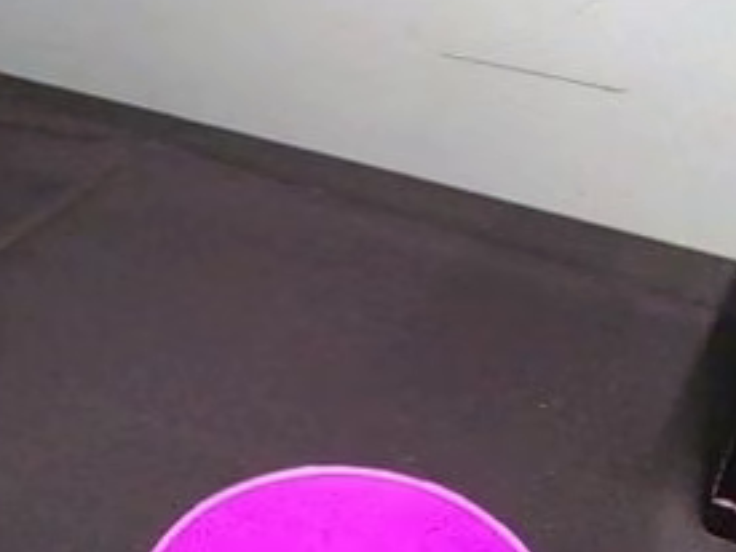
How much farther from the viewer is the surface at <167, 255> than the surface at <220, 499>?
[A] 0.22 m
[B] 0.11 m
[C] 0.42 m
A
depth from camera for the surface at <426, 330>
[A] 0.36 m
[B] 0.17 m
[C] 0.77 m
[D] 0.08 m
A
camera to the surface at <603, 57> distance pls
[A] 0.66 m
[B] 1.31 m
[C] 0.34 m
A
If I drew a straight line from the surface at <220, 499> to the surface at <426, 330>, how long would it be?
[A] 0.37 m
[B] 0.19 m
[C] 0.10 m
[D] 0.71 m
B
